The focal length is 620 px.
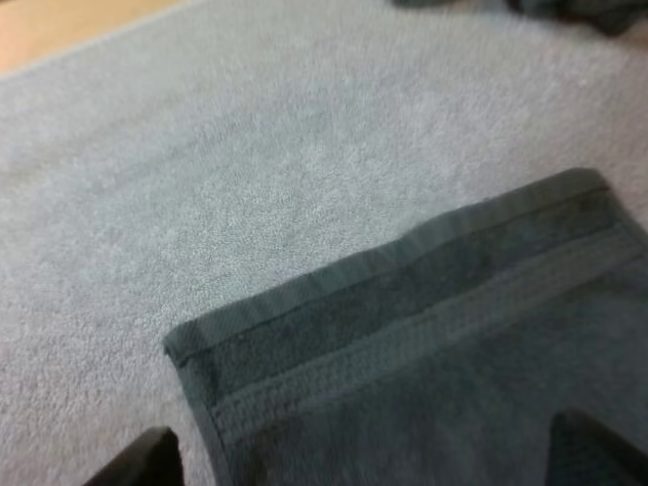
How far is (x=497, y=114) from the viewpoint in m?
0.36

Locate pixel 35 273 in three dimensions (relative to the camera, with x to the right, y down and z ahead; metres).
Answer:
(-0.139, 0.015, 0.307)

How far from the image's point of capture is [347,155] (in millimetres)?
343

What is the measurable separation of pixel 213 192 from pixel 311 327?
0.10 m

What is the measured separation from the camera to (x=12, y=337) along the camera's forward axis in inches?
11.60

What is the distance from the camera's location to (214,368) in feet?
0.90

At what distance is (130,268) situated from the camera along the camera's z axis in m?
0.31

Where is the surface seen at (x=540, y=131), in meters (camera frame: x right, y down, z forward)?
(0.123, -0.063, 0.356)

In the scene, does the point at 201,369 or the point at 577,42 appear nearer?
the point at 201,369

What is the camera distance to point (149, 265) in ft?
1.02

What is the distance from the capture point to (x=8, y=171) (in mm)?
325

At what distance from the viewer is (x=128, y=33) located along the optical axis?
0.36 metres

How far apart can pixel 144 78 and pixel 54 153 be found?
63mm

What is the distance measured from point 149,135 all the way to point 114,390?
5.28 inches

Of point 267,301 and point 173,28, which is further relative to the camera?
point 173,28

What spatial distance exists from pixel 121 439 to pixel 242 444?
0.06 metres

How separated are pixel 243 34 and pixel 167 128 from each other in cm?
7.5

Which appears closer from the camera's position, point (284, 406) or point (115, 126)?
point (284, 406)

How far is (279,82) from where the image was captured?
0.36m

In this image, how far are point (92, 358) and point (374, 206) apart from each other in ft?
0.52

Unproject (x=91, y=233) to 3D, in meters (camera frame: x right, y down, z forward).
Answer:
(-0.116, -0.005, 0.316)
